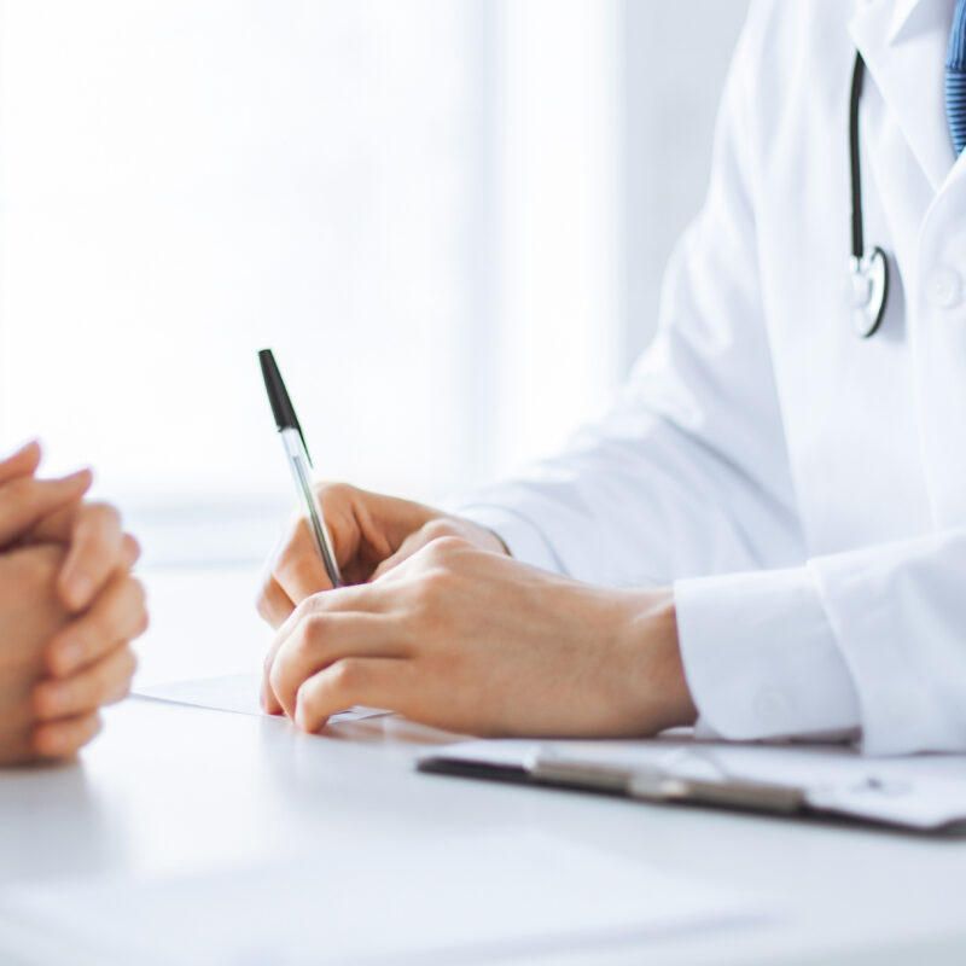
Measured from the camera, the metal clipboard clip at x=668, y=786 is 86.7 cm away.
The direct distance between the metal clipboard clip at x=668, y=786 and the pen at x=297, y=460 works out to 37.0 cm.
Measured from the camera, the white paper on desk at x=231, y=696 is 112.4 cm away.
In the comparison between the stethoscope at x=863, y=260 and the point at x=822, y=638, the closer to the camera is the point at x=822, y=638.
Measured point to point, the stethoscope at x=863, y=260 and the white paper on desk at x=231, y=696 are 44.7 cm apart.
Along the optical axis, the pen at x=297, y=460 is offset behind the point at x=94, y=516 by 19.7 cm.
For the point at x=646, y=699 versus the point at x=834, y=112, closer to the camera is the point at x=646, y=699.
